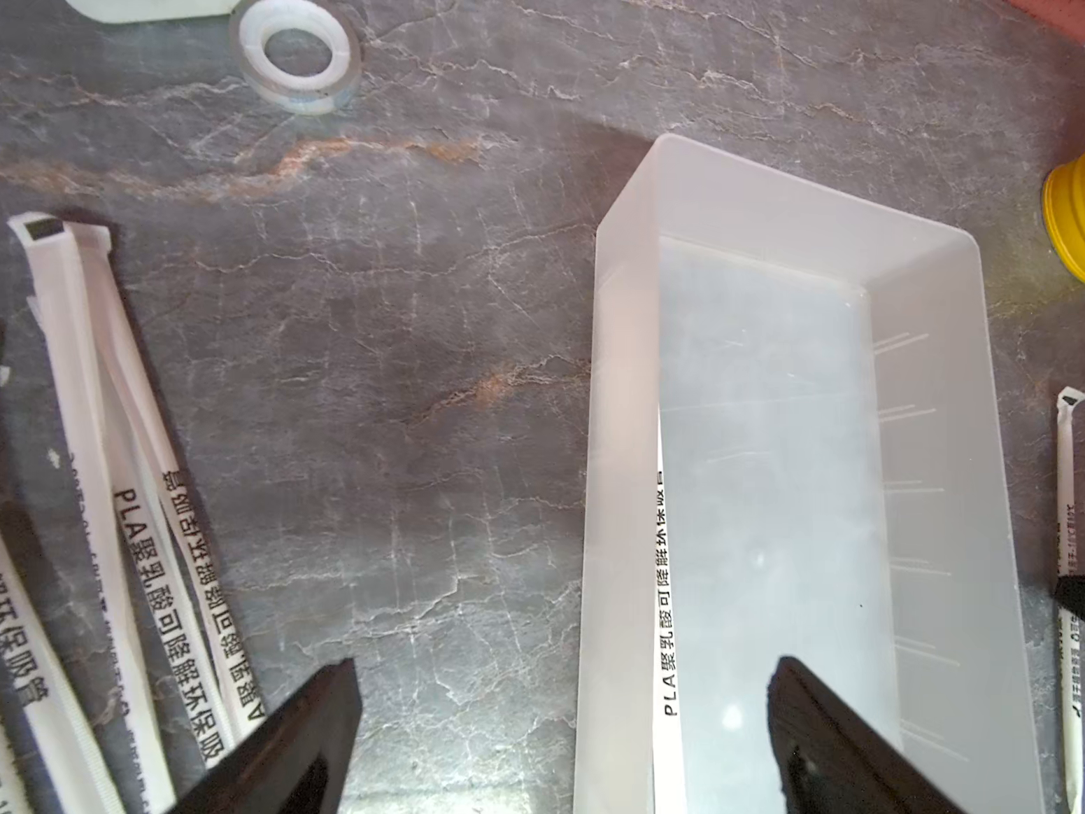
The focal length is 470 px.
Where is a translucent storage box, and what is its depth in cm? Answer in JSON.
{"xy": [790, 325], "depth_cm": 24.8}
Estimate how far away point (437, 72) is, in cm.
21.2
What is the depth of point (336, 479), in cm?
17.3
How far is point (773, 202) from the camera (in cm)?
20.4
